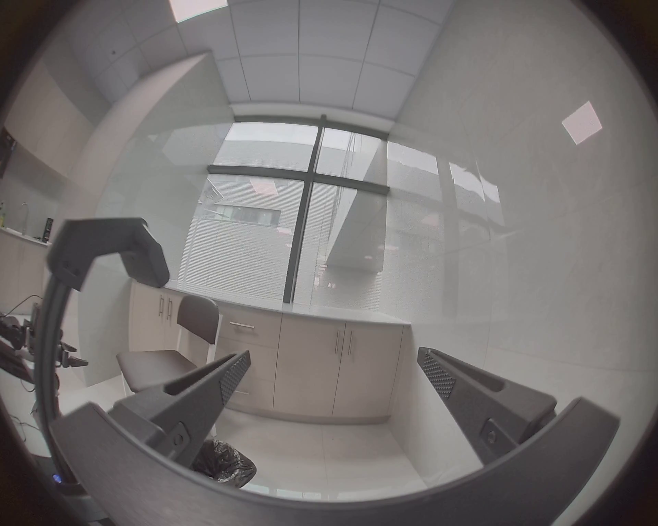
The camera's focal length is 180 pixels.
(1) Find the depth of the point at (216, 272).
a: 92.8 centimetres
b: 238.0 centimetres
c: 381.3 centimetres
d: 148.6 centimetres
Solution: d
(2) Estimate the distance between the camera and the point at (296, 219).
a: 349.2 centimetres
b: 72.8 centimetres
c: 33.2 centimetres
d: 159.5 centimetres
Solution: d
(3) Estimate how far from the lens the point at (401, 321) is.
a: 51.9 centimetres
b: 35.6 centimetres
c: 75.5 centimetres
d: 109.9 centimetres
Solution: d
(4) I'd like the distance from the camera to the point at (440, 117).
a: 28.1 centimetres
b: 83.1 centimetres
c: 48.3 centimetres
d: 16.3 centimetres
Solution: b
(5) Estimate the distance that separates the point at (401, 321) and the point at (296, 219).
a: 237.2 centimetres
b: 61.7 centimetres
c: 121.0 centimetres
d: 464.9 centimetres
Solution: c
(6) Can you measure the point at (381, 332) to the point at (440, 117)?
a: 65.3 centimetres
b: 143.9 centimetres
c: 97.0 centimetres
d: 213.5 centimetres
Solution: b
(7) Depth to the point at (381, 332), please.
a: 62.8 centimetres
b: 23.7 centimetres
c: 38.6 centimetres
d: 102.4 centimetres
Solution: d
